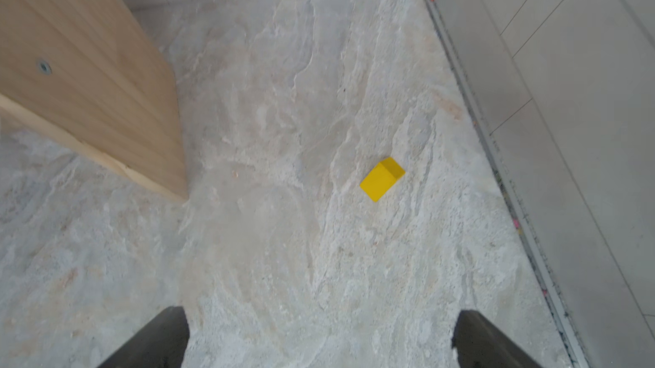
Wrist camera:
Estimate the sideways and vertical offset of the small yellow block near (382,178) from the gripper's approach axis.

Right 3.1 in and down 3.6 in

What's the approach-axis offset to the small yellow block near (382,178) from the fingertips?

9.8 in

